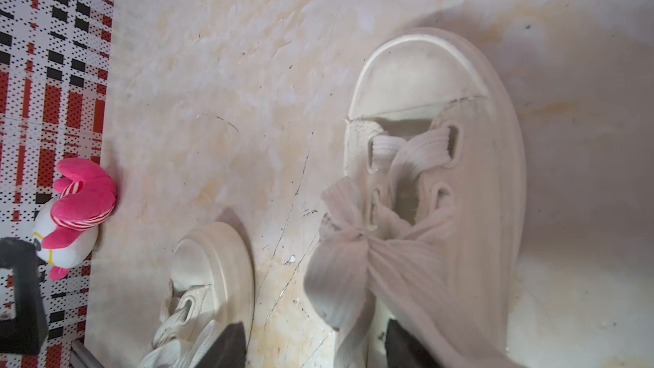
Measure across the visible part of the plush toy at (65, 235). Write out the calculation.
Actual size ≈ 21.0 cm
Opposite edges: (49, 278), (94, 163)
Size in the image = sqrt((94 - 49)^2 + (278 - 163)^2) = 123 px
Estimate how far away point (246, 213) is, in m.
0.28
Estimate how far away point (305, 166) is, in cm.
24.4
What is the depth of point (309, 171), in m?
0.24
